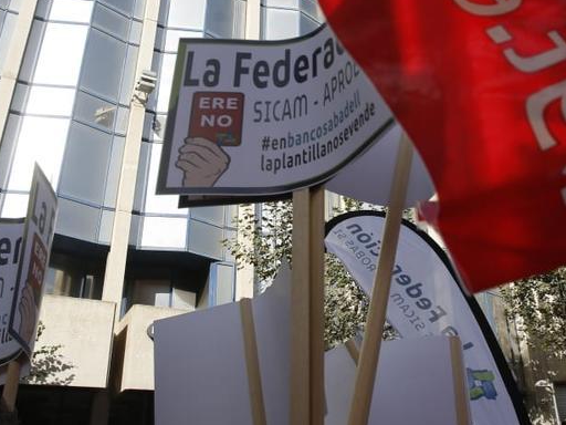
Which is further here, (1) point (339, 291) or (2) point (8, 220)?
(1) point (339, 291)

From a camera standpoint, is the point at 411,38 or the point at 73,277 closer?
the point at 411,38

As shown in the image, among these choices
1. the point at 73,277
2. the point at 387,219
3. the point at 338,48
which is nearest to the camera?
the point at 387,219

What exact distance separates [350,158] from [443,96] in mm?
1010

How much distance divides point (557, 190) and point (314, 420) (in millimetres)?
1503

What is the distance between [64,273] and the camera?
1986 centimetres

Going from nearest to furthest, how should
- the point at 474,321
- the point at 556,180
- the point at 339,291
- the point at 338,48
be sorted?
the point at 556,180
the point at 338,48
the point at 474,321
the point at 339,291

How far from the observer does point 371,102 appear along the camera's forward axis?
2.40m

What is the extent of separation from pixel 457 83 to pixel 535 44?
205 millimetres

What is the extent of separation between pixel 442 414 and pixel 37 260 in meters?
3.03

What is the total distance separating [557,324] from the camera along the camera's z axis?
18.1 metres

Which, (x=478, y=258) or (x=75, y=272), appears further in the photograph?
(x=75, y=272)

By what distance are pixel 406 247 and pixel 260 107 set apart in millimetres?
1645

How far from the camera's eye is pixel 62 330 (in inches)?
665

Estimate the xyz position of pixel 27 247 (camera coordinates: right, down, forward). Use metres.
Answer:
(-1.65, 0.21, 4.47)

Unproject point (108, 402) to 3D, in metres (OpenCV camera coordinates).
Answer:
(-4.52, 4.97, 18.17)

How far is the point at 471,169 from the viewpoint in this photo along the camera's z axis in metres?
1.50

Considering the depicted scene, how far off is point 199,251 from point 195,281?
5.59 feet

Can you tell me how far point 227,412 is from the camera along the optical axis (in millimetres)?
3188

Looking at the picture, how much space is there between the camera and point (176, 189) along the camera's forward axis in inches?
122

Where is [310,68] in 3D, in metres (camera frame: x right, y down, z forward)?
(0.14, -0.70, 3.11)

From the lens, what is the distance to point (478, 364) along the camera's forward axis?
388 centimetres

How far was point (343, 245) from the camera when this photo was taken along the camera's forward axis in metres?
4.40
